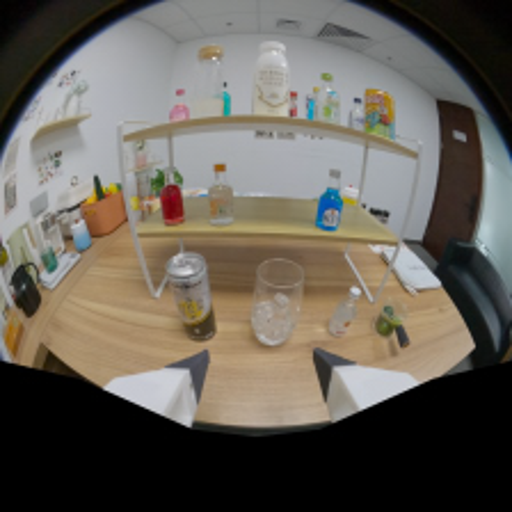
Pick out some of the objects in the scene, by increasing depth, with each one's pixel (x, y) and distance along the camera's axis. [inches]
1. small clear bottle: [328, 99], 7.9 in
2. silver beverage can: [188, 273], 9.3 in
3. white bottle: [357, 120], 11.1 in
4. small clear bottle: [220, 195], 11.2 in
5. red liquid bottle: [170, 195], 11.3 in
6. white bottle: [344, 314], 11.4 in
7. small clear bottle: [179, 113], 11.5 in
8. small glass with lime: [392, 314], 11.6 in
9. blue liquid bottle: [328, 218], 11.7 in
10. glass with ice: [280, 284], 11.9 in
11. two-tier wooden shelf: [257, 218], 13.5 in
12. orange basket: [101, 218], 23.2 in

